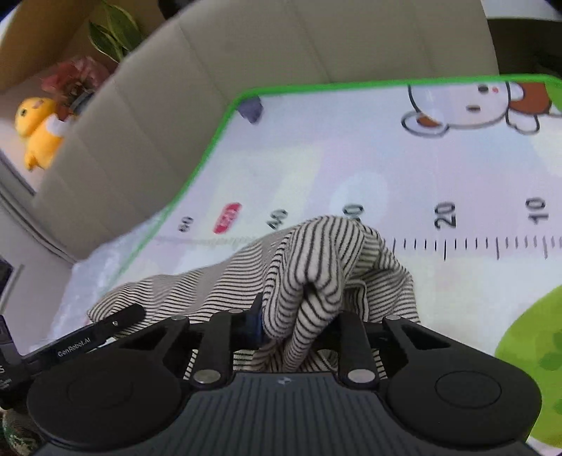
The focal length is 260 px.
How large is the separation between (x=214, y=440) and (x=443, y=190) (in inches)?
10.66

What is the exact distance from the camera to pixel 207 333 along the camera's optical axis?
0.078 m

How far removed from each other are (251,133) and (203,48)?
0.180 metres

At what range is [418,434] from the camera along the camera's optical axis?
36mm

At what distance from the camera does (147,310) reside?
0.681 feet

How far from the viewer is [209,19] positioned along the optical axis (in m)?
0.305

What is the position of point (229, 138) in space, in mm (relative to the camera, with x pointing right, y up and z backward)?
(-99, 180, -439)

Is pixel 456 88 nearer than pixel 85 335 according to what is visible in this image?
No

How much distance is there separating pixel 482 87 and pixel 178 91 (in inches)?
19.98

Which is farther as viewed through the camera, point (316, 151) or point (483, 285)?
point (316, 151)

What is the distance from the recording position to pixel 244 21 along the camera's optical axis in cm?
31.0

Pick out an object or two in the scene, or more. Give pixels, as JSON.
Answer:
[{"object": "yellow plush toy", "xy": [37, 130]}]

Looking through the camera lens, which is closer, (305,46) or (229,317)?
(229,317)

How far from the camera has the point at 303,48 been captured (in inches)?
13.35

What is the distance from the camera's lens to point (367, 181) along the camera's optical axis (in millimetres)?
286

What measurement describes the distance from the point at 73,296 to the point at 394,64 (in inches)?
38.45

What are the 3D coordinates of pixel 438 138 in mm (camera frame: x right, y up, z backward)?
(191, 125, -270)

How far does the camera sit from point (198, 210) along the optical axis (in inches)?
17.18
